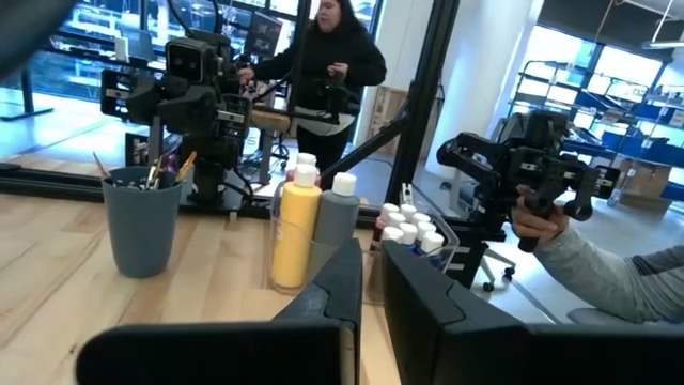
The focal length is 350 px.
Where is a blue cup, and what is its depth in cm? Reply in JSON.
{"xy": [139, 231], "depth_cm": 40.1}
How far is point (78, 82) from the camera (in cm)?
395.1
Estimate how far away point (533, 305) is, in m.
2.168
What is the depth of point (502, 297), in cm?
218.5
